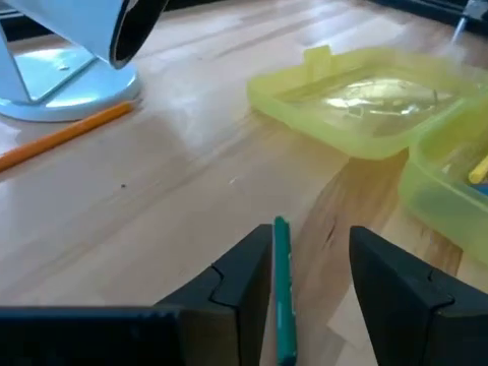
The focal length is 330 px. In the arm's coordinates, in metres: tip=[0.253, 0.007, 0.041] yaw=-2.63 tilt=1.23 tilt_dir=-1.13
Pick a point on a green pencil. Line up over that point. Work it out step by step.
Green pencil: pixel (283, 295)
Going straight down, the gripper lands at: (290, 316)
Error right in the image: about -0.003 m
Error up in the image: about 0.010 m
Image right, in the arm's axes = (cos(yaw), sin(yaw)) = (cos(-2.63), sin(-2.63)) = (-0.872, -0.490)
Image up, in the arm's axes = (-sin(yaw), cos(yaw)) = (0.490, -0.872)
Move = error right * image right + error up * image up = -0.003 * (-0.872, -0.490) + 0.010 * (0.490, -0.872) = (0.008, -0.007) m
Target = tip + move = (0.253, 0.007) + (0.008, -0.007) = (0.261, 0.000) m
Length of the move = sqrt(0.008^2 + (-0.007)^2) = 0.011 m
Lined up already (within 0.02 m)? 0.011 < 0.02, so yes
